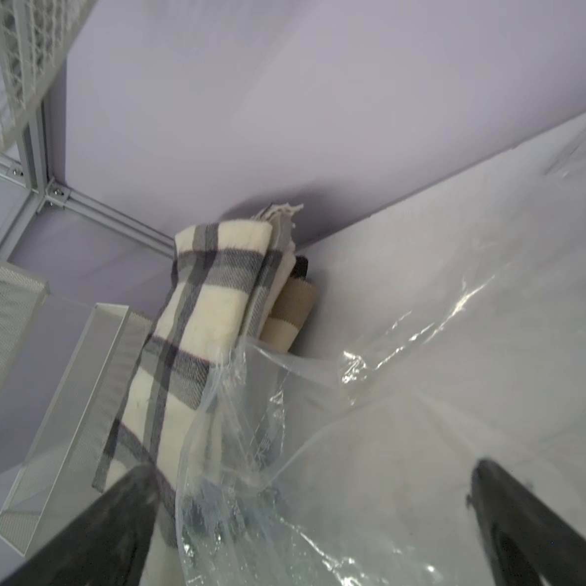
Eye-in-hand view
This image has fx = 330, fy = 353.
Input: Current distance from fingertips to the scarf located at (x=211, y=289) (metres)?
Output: 0.331 m
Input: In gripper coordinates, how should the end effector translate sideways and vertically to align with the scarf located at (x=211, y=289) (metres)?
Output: left by 0.121 m, then down by 0.084 m
